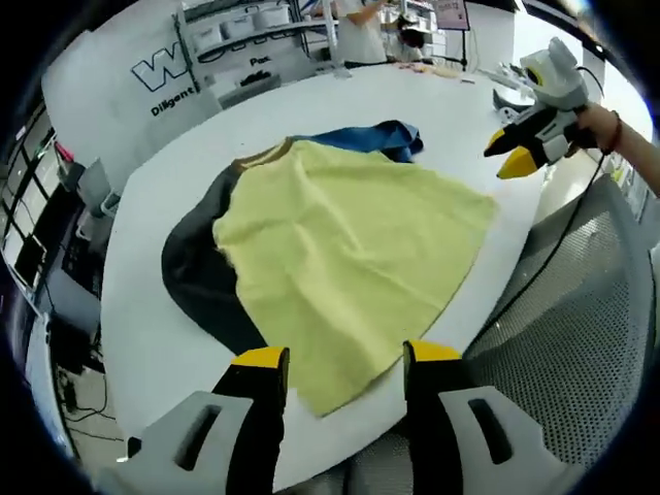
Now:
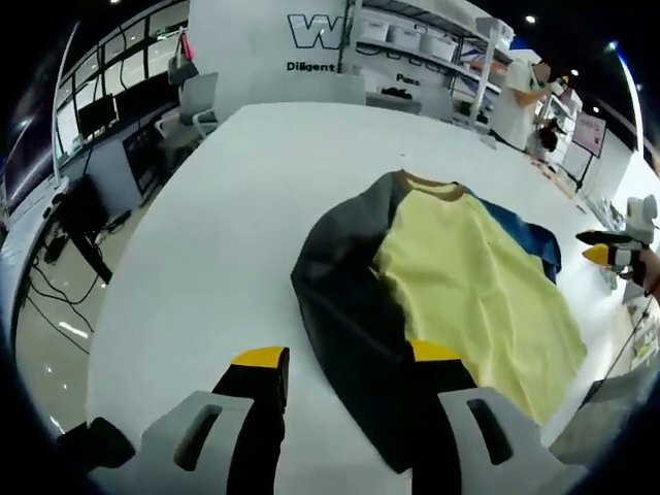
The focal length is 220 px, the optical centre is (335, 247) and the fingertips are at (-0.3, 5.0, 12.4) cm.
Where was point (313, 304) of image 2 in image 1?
[186, 293]
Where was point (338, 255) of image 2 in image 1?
[189, 253]
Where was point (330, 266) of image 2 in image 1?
[184, 265]
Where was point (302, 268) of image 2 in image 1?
[169, 276]
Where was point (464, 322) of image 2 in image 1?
[289, 247]
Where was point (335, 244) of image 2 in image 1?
[182, 249]
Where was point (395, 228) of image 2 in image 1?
[228, 210]
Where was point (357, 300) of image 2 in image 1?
[212, 274]
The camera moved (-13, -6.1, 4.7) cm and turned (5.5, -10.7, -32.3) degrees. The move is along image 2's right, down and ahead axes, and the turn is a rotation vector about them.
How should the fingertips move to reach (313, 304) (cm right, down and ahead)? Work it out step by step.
In image 1: (186, 293)
Lens distortion: too large to triangulate
Depth ≈ 17.1 cm
Right of the camera = (x - centre x) × depth / focal length = (313 - 335) × 17.1 / 220 = -1.7 cm
Down from the camera = (y - centre y) × depth / focal length = (304 - 247) × 17.1 / 220 = 4.4 cm
From the fingertips = (right, down, depth) - fingertips = (-1.7, 4.4, 17.1) - (-0.3, 5.0, 12.4) = (-1.4, -0.6, 4.7) cm
Between the fingers? no
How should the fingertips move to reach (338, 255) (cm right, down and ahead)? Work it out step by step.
In image 1: (189, 253)
Lens distortion: too large to triangulate
Depth ≈ 20.7 cm
Right of the camera = (x - centre x) × depth / focal length = (338 - 335) × 20.7 / 220 = 0.3 cm
Down from the camera = (y - centre y) × depth / focal length = (255 - 247) × 20.7 / 220 = 0.8 cm
From the fingertips = (right, down, depth) - fingertips = (0.3, 0.8, 20.7) - (-0.3, 5.0, 12.4) = (0.6, -4.2, 8.3) cm
Between the fingers? no
